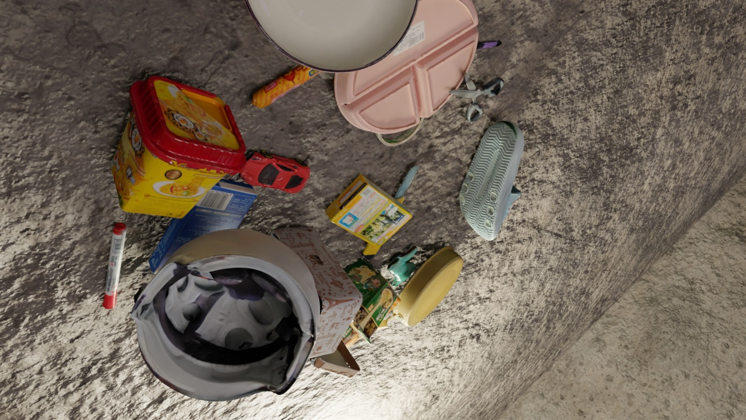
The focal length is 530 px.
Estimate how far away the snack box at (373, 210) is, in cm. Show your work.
Edges: (344, 190), (391, 237)
True size parallel to the image plane ≈ 11.2 cm
Apparent size = √((391 - 344)² + (237 - 190)²) = 66 px
Distance = focal length · true size / apparent size = 530 · 11.2 / 66 = 89.9 cm
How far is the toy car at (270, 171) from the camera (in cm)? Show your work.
Edges: (244, 165), (307, 181)
True size parallel to the image plane ≈ 8.8 cm
Apparent size = √((307 - 244)² + (181 - 165)²) = 65 px
Distance = focal length · true size / apparent size = 530 · 8.8 / 65 = 71.8 cm
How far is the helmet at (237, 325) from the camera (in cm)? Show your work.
Edges: (131, 312), (320, 312)
True size parallel to the image plane ≈ 25.2 cm
Apparent size = 320 - 131 = 189 px
Distance = focal length · true size / apparent size = 530 · 25.2 / 189 = 70.7 cm
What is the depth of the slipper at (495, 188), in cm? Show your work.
Edges: (517, 126), (473, 230)
True size parallel to the image plane ≈ 21.2 cm
Apparent size = √((517 - 473)² + (230 - 126)²) = 113 px
Distance = focal length · true size / apparent size = 530 · 21.2 / 113 = 99.4 cm
